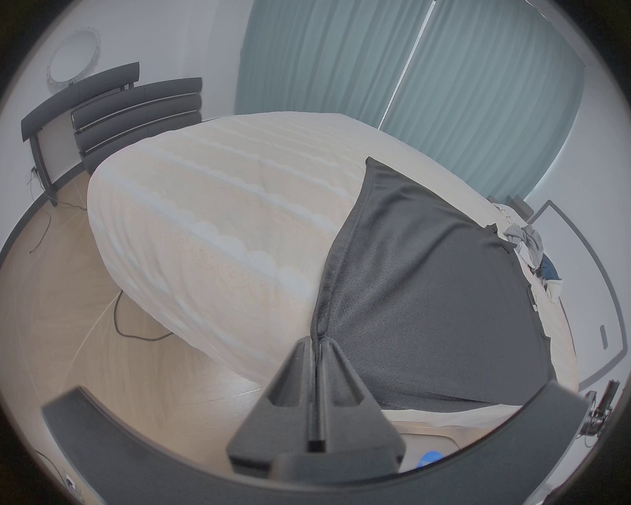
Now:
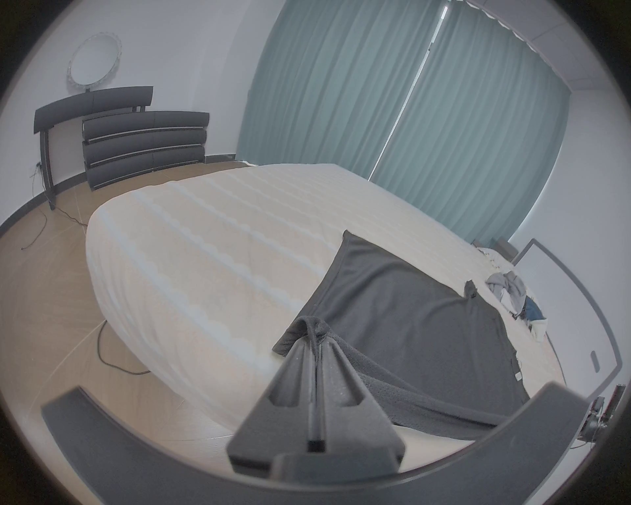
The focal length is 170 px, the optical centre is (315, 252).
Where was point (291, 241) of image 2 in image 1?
[306, 167]
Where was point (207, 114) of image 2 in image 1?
[199, 79]
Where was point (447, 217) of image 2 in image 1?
[462, 170]
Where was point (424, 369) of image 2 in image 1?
[463, 293]
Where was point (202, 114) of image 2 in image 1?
[194, 80]
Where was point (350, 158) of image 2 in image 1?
[357, 108]
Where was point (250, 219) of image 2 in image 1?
[259, 149]
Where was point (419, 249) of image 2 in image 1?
[438, 189]
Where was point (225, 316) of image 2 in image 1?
[238, 229]
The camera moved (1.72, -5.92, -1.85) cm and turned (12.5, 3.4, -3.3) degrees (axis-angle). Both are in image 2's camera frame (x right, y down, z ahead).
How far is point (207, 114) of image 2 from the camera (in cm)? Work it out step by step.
In image 1: (199, 79)
Lens distortion: too large to triangulate
Depth: about 124.8 cm
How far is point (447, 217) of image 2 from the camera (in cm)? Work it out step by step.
In image 1: (462, 170)
Lens distortion: too large to triangulate
Depth: about 142.9 cm
